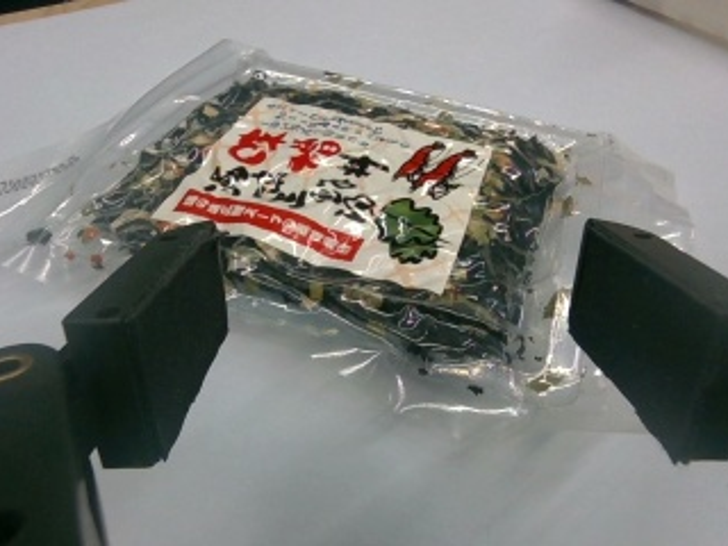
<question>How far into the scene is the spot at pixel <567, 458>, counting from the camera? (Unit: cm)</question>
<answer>15.1</answer>
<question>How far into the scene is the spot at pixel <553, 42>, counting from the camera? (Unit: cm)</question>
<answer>34.1</answer>
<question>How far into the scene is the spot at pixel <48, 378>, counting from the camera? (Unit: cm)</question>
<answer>6.6</answer>
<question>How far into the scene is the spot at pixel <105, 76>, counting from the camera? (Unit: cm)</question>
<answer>29.7</answer>
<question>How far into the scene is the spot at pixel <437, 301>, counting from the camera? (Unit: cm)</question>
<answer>16.8</answer>
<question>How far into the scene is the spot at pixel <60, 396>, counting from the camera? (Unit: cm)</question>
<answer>6.3</answer>
